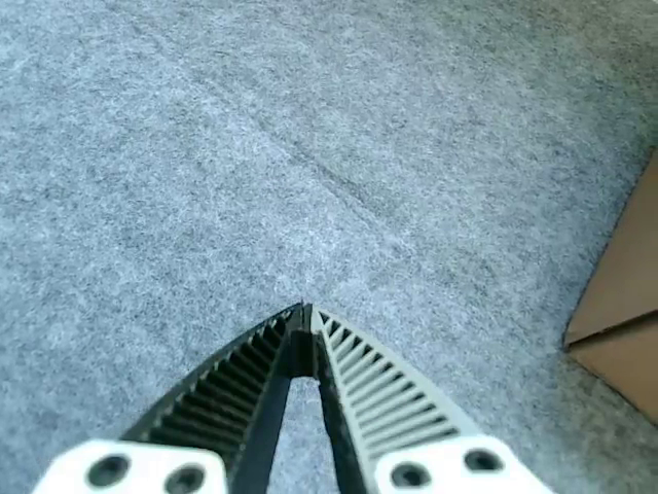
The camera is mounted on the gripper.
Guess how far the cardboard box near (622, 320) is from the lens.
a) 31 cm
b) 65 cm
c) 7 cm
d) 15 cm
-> d
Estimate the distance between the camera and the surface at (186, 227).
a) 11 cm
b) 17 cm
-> b
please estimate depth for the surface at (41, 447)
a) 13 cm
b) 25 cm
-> a
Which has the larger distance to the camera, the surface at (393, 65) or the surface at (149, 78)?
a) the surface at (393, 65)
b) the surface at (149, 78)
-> a
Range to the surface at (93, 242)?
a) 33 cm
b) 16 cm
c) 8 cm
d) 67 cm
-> b
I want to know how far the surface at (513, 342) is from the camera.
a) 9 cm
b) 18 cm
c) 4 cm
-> b
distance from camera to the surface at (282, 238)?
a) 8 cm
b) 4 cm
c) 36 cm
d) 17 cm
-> d
